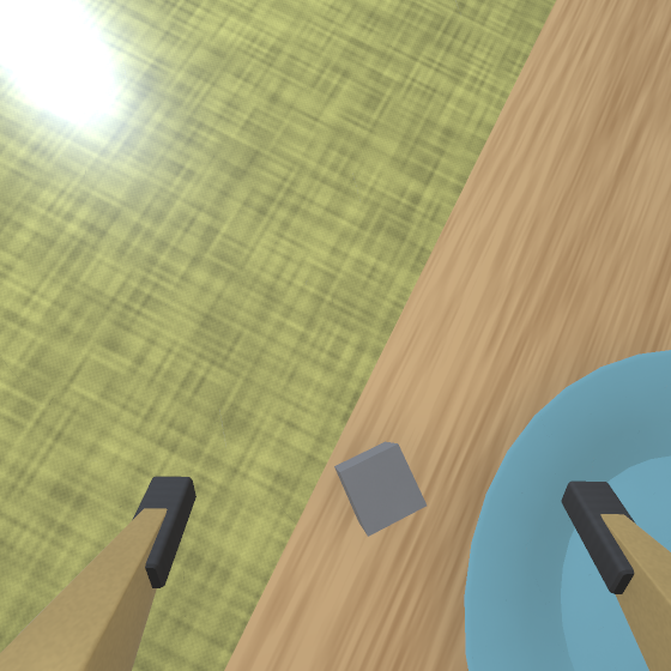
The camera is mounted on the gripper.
**Question:** What distance is there between pixel (653, 194) and the cube at (380, 487)? Report lengths in centimeters.
**Answer:** 25.0

**Question:** How far away does the cube at (380, 487) sit from the point where this was shot? Report lengths in centimeters.
**Answer:** 18.8

**Question:** Distance of pixel (101, 298) from the lens? Report lengths in centimeters.
**Answer:** 22.4

**Question:** distance from camera to pixel (144, 192)? Report lengths in centimeters.
**Answer:** 23.8

**Question:** please estimate depth for pixel (469, 114)
Report lengths in centimeters.
**Answer:** 26.8

**Question:** Check whether pixel (653, 194) lies at a greater depth than pixel (271, 380).
**Answer:** Yes

